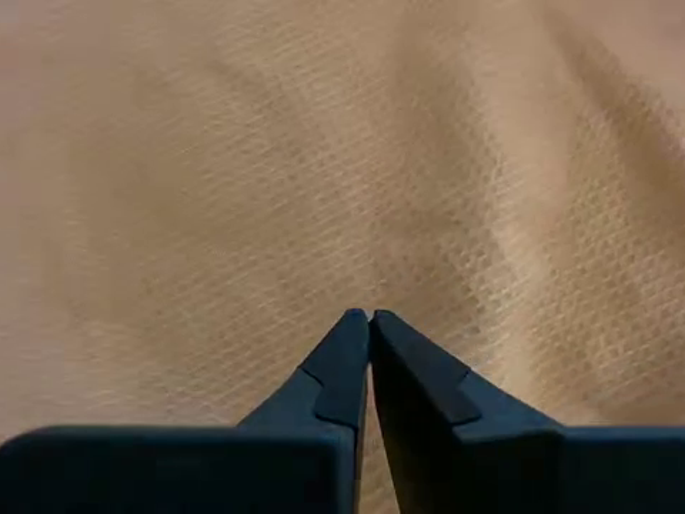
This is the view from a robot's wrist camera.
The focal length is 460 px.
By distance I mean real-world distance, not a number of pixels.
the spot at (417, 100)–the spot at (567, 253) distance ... 6.6 cm
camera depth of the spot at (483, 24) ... 15.0 cm
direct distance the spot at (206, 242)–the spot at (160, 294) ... 2.0 cm
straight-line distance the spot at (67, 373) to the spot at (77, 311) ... 1.8 cm
